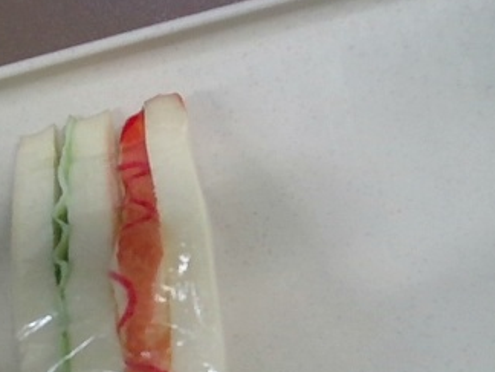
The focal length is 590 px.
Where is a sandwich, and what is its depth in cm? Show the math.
Position in the image: (112, 316)
Edge pixels: (16, 349), (224, 339)
Apparent size = sqrt((224 - 16)^2 + (349 - 339)^2) = 208 px
Physical size ≈ 4.5 cm
Distance = focal length * physical size / apparent size = 590 * 4.5 / 208 = 12.8 cm
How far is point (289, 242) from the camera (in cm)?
19.1
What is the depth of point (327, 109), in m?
0.18
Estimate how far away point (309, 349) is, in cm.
19.7
